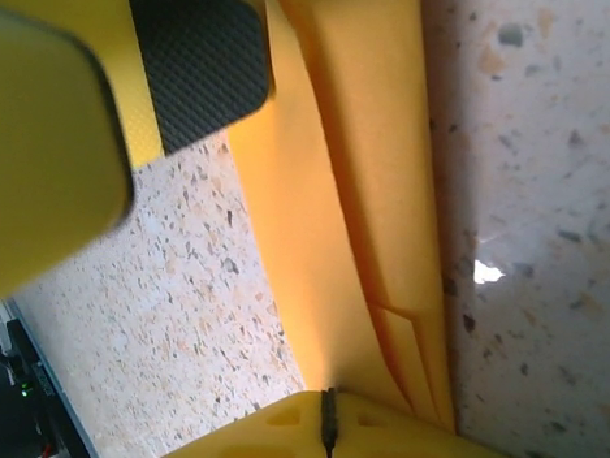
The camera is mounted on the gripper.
What's the depth to the point at (x=246, y=47)? (in cm)
=> 7.4 centimetres
What's the depth to the point at (x=585, y=215)? (in cm)
=> 5.1 centimetres
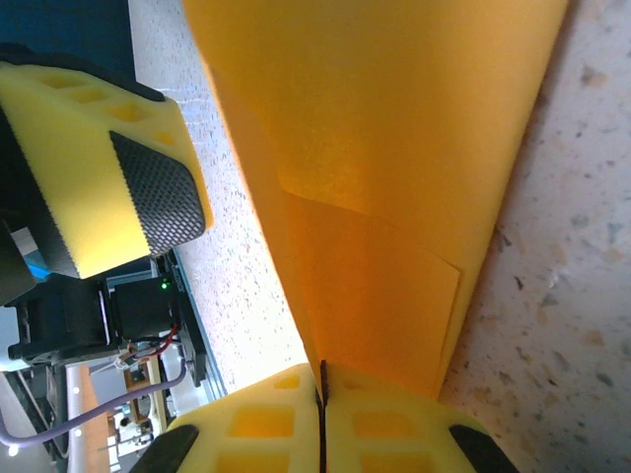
What's the depth to the point at (x=603, y=366)? (in cm)
=> 5.6 centimetres
What's the depth to the point at (x=448, y=23)? (in cm)
=> 6.1 centimetres
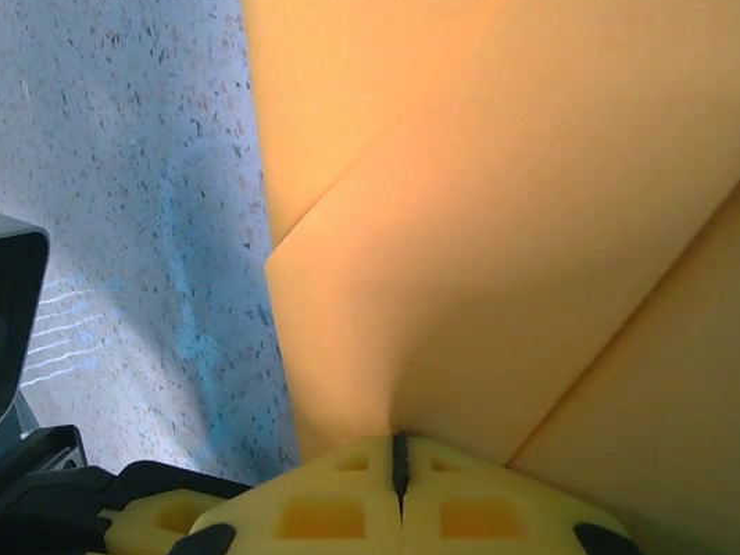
What's the depth to the point at (x=596, y=264)? (in cm)
=> 5.9 centimetres
What's the depth to the point at (x=31, y=507)? (in cm)
=> 11.2 centimetres
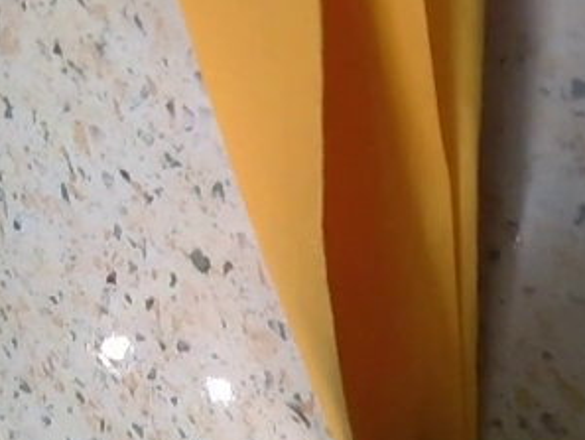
What's the depth to the point at (x=532, y=389)? (in cm)
=> 7.6 centimetres
What's the depth to the point at (x=194, y=34)? (in cm)
=> 8.8 centimetres
